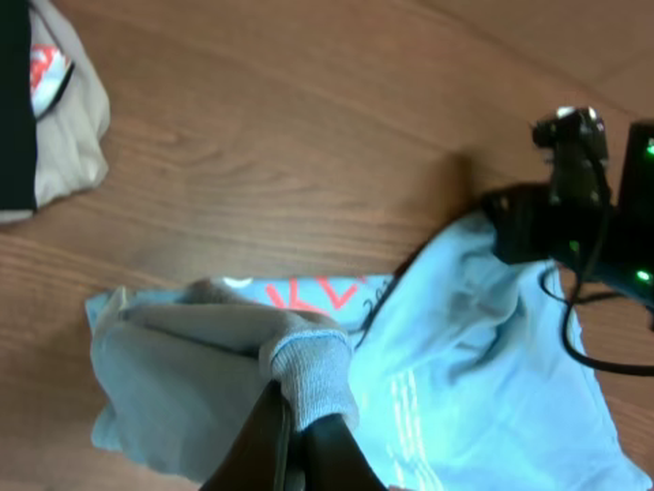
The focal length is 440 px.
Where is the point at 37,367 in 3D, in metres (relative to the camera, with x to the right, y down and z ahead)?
(-0.208, 0.088, 0.303)

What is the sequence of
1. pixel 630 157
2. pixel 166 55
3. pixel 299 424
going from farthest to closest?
pixel 166 55
pixel 630 157
pixel 299 424

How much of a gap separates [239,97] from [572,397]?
0.463m

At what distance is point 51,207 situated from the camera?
32.3 centimetres

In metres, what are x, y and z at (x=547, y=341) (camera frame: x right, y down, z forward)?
(0.233, 0.102, 0.483)

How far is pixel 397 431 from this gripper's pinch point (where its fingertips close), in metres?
0.342

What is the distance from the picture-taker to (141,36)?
372 millimetres

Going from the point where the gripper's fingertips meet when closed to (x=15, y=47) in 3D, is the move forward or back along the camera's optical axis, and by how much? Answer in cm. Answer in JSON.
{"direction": "forward", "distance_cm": 13.0}

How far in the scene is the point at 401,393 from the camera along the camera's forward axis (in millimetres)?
406

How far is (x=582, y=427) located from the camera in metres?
0.486

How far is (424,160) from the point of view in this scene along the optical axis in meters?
0.472

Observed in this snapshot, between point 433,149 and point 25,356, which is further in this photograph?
point 433,149

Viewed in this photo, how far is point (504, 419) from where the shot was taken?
453mm

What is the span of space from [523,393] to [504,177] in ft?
0.766

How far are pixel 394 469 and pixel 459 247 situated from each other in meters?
0.216

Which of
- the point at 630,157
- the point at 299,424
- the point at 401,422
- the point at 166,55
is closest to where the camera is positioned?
the point at 299,424

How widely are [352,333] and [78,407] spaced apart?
0.226 meters

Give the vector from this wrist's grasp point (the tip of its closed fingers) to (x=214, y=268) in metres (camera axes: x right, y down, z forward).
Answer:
(-0.087, -0.015, 0.271)

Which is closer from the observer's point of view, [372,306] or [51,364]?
[51,364]

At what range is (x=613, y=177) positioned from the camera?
0.591 meters

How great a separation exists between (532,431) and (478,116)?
343mm

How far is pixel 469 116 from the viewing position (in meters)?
0.508

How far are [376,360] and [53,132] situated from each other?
0.306 meters

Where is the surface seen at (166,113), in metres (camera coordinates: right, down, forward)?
(-0.137, -0.113, 0.371)

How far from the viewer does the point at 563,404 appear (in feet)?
1.587

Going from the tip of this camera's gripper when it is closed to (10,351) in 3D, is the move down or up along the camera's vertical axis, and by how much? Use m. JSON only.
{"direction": "down", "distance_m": 0.041}

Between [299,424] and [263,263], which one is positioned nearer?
[299,424]
